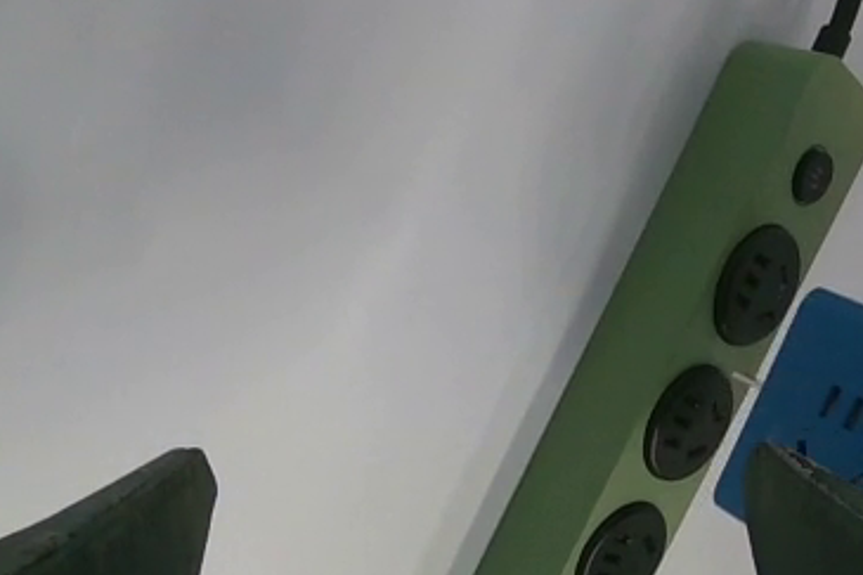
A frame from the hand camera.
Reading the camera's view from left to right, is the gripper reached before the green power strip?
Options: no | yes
yes
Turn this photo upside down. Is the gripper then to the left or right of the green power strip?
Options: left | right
right
